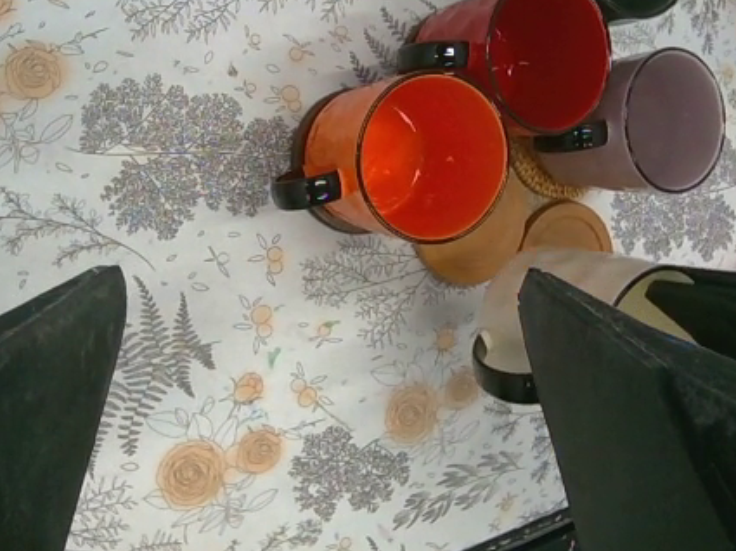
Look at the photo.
### In a horizontally flipped copy of this photo, which side would the orange cup at <406, 153> be on compared with the red cup at <529, 40>, left or right?
right

### Which direction, left or right as seen by the camera, moves the orange cup at <406, 153> horizontally farther from the red cup at <529, 40>?
left

### Nudging the woven rattan coaster at <541, 182> so it sits nearer the image's vertical centre line means moving it which way, right or left?
left

